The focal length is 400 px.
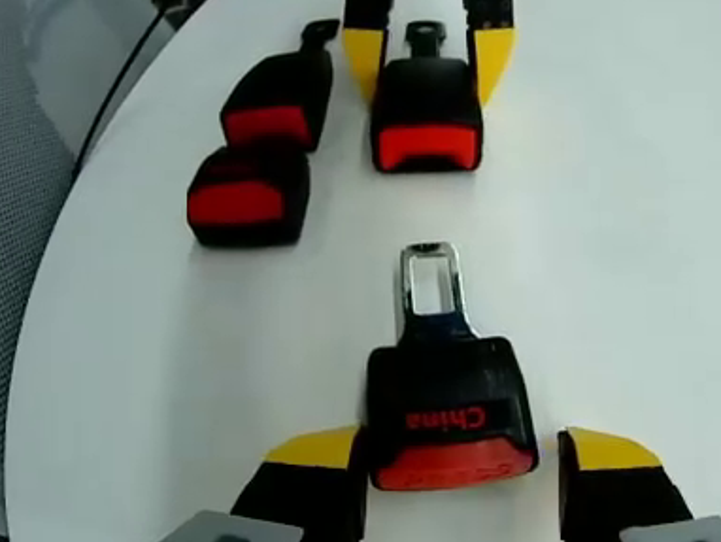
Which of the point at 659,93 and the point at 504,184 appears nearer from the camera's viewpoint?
the point at 504,184

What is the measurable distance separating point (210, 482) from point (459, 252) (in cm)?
14.5

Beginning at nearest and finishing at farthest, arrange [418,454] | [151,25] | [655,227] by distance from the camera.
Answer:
[418,454], [655,227], [151,25]

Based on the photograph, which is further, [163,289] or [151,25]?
[151,25]

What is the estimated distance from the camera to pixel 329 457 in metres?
0.092

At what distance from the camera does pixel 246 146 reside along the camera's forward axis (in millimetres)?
181

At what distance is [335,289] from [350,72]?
158mm

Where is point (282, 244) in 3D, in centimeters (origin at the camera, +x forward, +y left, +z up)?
(18.2, 3.6, 1.2)

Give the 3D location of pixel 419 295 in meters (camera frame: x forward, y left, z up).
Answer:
(0.160, -0.024, -0.010)

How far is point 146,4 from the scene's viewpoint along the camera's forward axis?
1.008ft

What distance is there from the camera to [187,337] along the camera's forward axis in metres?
0.168

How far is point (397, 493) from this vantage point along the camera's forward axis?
0.128m

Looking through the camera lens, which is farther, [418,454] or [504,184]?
[504,184]

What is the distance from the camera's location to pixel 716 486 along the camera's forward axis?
0.099 m

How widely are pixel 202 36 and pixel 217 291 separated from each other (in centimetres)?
28.0

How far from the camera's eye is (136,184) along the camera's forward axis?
22.3cm

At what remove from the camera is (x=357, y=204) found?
0.190 meters

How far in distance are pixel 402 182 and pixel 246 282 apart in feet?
0.292

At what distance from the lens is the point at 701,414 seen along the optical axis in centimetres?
11.6

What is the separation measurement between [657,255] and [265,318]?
184 mm

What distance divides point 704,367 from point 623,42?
0.925 ft

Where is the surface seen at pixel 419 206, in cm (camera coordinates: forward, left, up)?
(18.5, -2.8, 3.0)

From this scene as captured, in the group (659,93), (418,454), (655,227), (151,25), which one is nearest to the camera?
(418,454)
